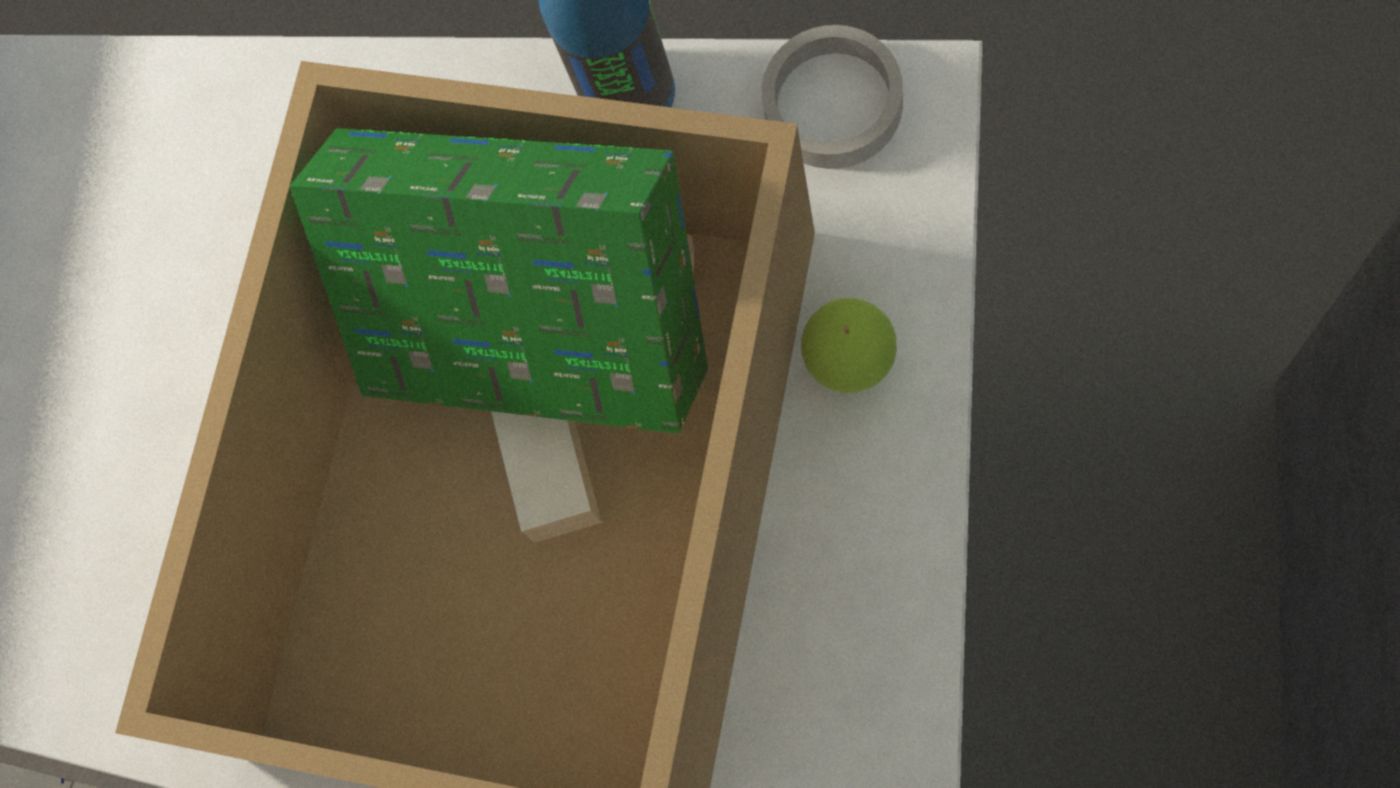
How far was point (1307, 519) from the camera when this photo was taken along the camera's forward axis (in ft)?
5.557

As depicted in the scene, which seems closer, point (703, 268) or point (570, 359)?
point (570, 359)

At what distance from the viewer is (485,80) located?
46.17 inches

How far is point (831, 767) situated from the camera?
1018 mm

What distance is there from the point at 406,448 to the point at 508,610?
0.130 meters

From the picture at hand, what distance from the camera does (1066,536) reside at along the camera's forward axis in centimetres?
186.2

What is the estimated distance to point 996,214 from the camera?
1974 mm

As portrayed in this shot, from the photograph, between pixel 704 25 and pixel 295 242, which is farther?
pixel 704 25

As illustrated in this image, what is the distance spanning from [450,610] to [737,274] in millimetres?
286

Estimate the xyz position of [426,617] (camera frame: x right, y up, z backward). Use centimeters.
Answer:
(-17.4, -14.2, -107.1)

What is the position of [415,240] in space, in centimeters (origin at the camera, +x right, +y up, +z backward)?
(-16.1, 8.7, -95.0)

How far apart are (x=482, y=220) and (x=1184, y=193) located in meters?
1.240

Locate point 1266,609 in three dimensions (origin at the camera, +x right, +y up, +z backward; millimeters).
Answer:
(611, -232, -1814)

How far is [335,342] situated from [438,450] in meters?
0.096

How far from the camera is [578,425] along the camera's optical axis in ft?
3.586

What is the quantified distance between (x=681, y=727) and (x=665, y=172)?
29.8 centimetres

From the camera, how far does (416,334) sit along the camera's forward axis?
100.2 centimetres

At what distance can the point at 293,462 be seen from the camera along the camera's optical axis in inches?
41.21

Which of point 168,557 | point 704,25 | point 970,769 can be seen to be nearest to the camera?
point 168,557

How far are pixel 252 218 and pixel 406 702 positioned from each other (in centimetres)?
35.7

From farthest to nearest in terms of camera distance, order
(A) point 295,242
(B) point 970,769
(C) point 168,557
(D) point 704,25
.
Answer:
(D) point 704,25, (B) point 970,769, (A) point 295,242, (C) point 168,557

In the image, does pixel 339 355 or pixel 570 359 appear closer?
pixel 570 359

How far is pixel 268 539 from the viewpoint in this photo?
102.8 cm
